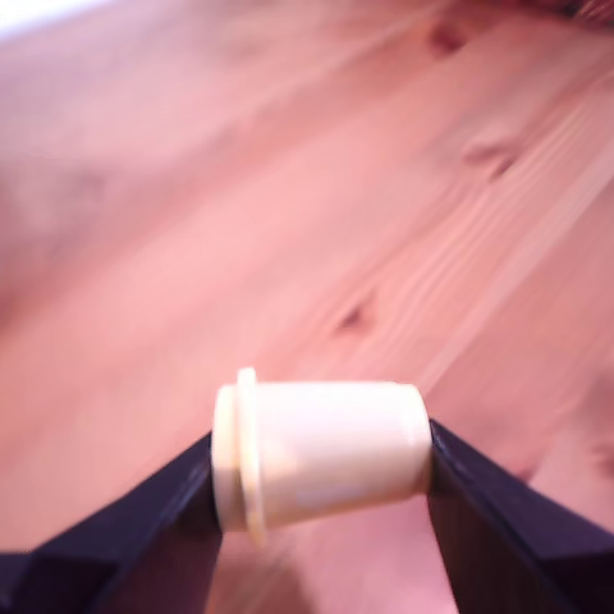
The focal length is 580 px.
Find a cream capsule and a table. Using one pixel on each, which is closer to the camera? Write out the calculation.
Cream capsule: pixel (320, 454), depth ≈ 10.5 cm
Table: pixel (425, 193), depth ≈ 30.2 cm
Compare the depths: 10.5 < 30.2
Answer: cream capsule
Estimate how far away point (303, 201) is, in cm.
29.3
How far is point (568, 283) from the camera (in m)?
0.264
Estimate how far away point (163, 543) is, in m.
0.085
